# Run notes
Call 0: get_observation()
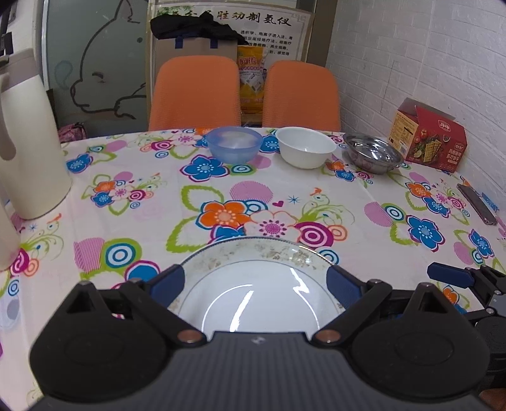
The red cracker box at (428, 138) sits 48.8cm from the camera.
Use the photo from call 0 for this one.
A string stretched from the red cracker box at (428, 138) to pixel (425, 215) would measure 27.7cm.
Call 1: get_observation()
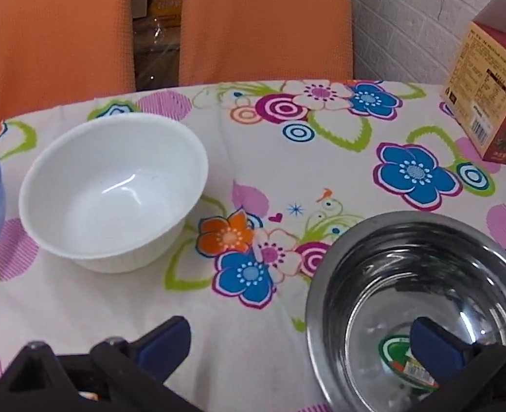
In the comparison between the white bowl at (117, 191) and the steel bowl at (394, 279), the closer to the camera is the steel bowl.
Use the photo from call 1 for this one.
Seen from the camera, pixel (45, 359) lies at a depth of 8.2cm.
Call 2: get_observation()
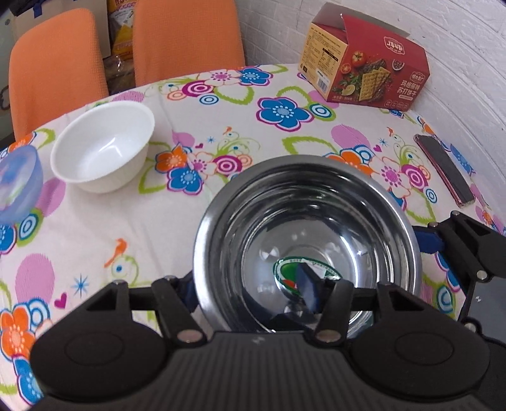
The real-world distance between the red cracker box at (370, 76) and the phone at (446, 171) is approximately 20.6cm.
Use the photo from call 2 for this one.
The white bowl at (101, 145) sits 21.8cm from the camera.
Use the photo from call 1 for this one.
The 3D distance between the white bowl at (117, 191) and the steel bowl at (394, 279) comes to 19.0cm.
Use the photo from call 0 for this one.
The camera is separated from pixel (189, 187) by 34.2cm.
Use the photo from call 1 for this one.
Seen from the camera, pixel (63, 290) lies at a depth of 19.3cm.
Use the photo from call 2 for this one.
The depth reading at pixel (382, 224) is 14.7cm.
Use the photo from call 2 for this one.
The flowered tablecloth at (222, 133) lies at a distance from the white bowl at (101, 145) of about 14.6cm.
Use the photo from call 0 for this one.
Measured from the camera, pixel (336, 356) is 5.0cm away.
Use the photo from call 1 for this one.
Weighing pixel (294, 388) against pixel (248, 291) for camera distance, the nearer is pixel (294, 388).
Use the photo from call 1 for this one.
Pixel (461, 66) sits 33.4cm from the camera.
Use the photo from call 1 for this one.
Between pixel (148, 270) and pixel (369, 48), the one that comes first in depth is pixel (148, 270).
